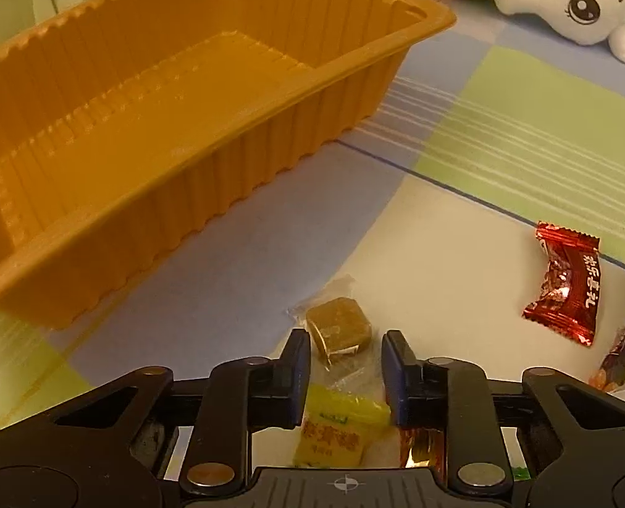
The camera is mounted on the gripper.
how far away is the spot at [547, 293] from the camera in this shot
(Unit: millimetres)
174 mm
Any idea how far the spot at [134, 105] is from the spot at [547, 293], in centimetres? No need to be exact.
27 cm
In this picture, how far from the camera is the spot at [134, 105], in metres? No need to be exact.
0.28 m
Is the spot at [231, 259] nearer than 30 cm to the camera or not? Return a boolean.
true
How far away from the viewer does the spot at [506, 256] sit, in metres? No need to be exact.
0.20 m
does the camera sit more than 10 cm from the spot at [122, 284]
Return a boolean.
true
